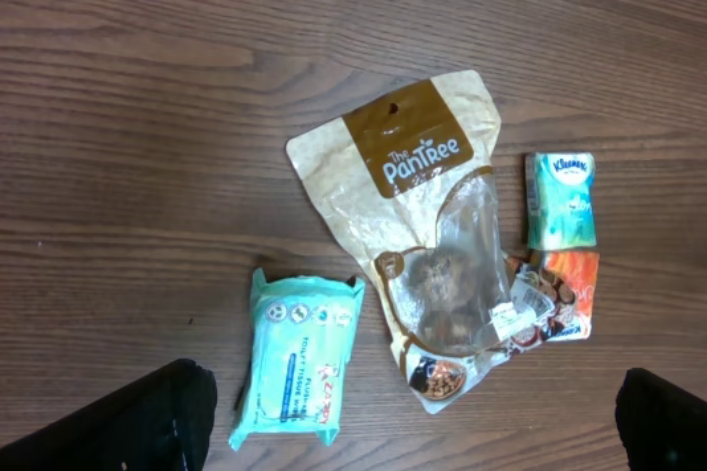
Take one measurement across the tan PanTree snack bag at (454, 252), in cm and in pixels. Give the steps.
Real size ≈ 19.0 cm
Endpoints: (376, 100), (501, 341)
Apparent size = √((501 − 376)² + (341 − 100)²) = 271 px
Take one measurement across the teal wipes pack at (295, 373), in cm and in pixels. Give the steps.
Real size ≈ 10.8 cm
Endpoints: (287, 431), (309, 277)
Apparent size = √((309 − 287)² + (431 − 277)²) = 156 px
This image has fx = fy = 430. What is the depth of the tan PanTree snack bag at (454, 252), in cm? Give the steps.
Depth = focal length × real size ÷ apparent size = 430 × 19.0 ÷ 271 = 30.1 cm
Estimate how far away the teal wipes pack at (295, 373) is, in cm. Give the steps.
Depth = focal length × real size ÷ apparent size = 430 × 10.8 ÷ 156 = 29.8 cm
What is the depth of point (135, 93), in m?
0.265
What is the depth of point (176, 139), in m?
0.275
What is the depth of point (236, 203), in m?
0.291
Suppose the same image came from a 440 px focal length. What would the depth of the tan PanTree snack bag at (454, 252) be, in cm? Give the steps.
Depth = focal length × real size ÷ apparent size = 440 × 19.0 ÷ 271 = 30.8 cm
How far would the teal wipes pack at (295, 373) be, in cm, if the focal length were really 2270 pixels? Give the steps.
Depth = focal length × real size ÷ apparent size = 2270 × 10.8 ÷ 156 = 157.2 cm
